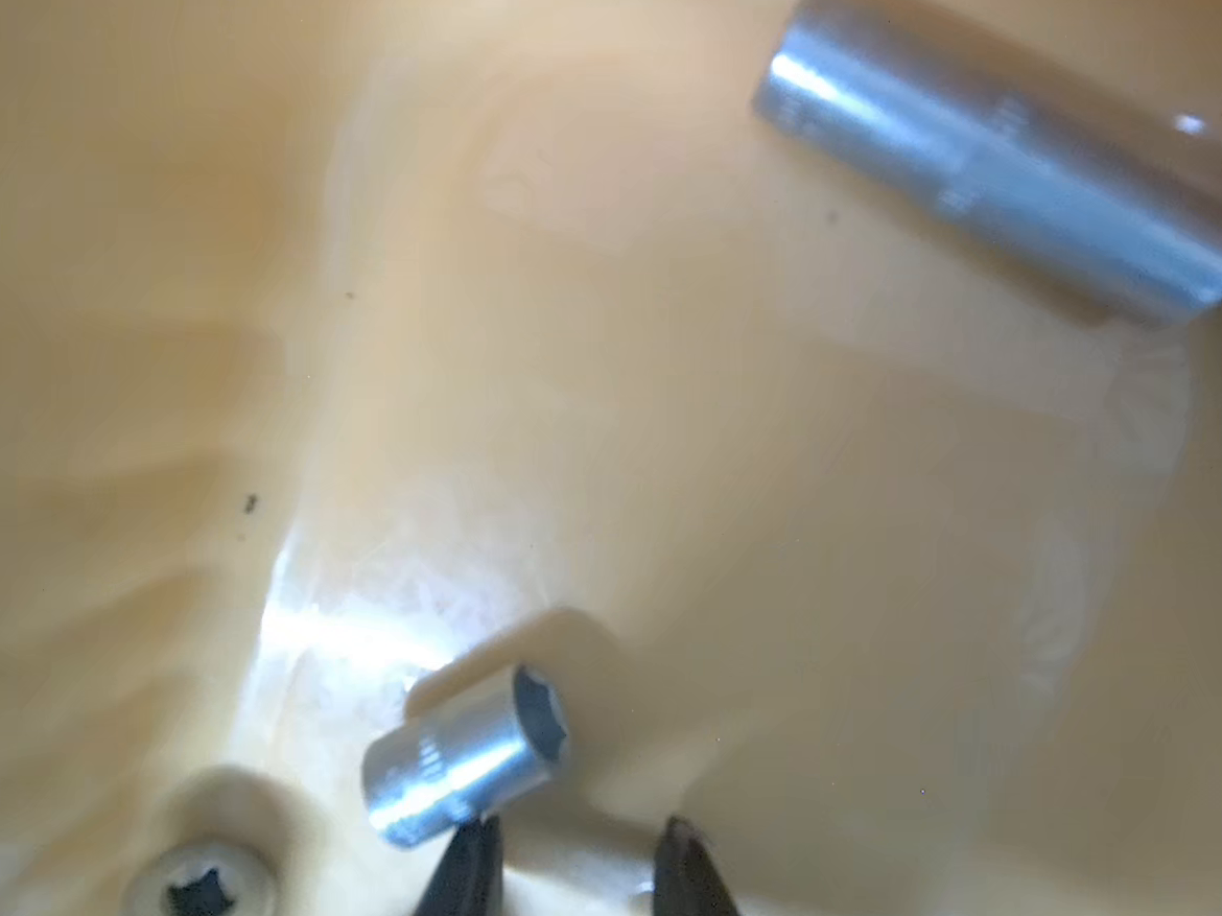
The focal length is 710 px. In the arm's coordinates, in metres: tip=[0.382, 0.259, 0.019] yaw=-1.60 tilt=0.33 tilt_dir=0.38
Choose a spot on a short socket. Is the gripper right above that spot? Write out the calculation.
Short socket: at (468, 761)
Going straight down, the gripper lands at: (576, 849)
Error right in the image ≈ -0.012 m
Error up in the image ≈ 0.016 m
Image right, in the arm's axes = (cos(yaw), sin(yaw)) = (cos(-1.60), sin(-1.60)) = (-0.029, -1.000)
Image up, in the arm's axes = (-sin(yaw), cos(yaw)) = (1.000, -0.029)
Move = error right * image right + error up * image up = -0.012 * (-0.029, -1.000) + 0.016 * (1.000, -0.029) = (0.016, 0.012) m
Goal = tip + move = (0.382, 0.259) + (0.016, 0.012) = (0.398, 0.271) m
Length of the move = sqrt(0.016^2 + 0.012^2) = 0.02000 m
Lined up (within 0.02 m)? 0.02000 >= 0.02, so no
